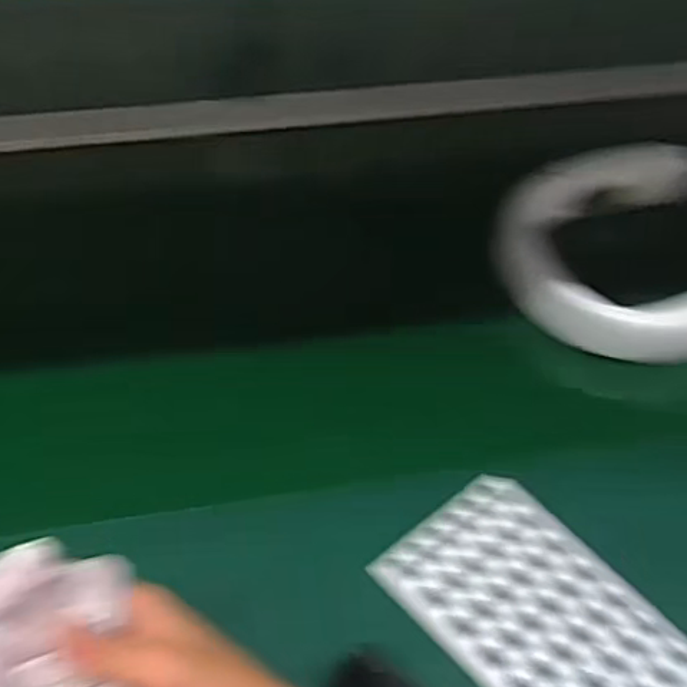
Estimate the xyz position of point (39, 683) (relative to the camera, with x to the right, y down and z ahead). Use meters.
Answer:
(-0.136, 0.152, 0.345)

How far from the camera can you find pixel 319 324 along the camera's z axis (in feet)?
3.029

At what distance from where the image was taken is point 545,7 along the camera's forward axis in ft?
4.291

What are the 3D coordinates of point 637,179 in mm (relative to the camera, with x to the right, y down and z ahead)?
(253, -140, 774)

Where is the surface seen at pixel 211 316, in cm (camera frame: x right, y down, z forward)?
(-15.5, -3.0, 95.5)

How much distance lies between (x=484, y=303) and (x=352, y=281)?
15.0 centimetres

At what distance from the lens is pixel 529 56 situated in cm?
133.5

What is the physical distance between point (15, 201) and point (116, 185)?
119 millimetres

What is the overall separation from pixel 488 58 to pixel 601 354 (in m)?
0.820

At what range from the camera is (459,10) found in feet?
4.445

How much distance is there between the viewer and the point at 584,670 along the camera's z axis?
473 mm

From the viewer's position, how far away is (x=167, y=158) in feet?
3.069

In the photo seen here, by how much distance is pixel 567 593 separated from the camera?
0.507 m

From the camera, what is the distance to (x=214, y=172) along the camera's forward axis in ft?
3.046

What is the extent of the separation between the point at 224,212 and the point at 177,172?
71 millimetres

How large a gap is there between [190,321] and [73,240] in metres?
0.164

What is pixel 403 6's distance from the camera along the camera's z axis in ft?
4.481

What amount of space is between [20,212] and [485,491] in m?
0.651
